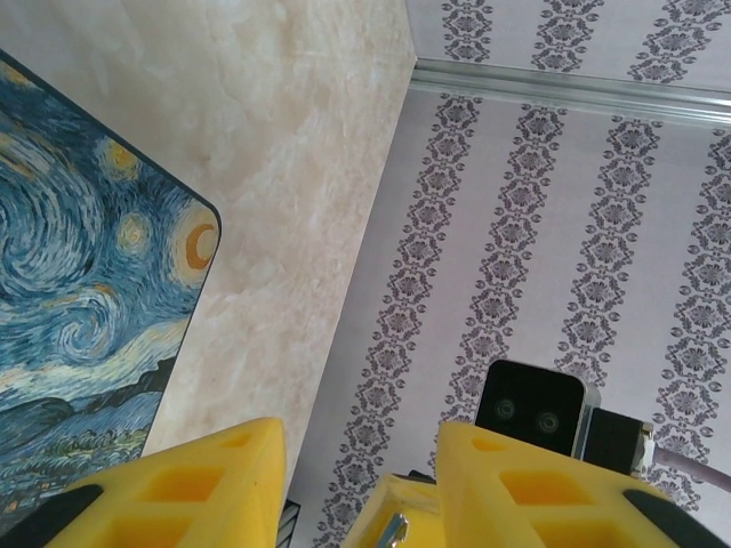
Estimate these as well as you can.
Guess how far pixel column 612, row 133 is from the lens. Use mm. Digits only. 677
Pixel column 431, row 461: less than 320 mm from camera? no
Is distance camera to pixel column 650, row 517 smaller than 88 mm? yes
How far away does pixel column 206, row 86 sit from the point where this was shot in mm? Digits only. 272
quick check: pixel column 50, row 335 or pixel column 458, row 207 closer to cam? pixel column 50, row 335
Estimate the real-world distance between pixel column 546, row 289 and pixel column 650, row 517. Use mm. Digits only. 651
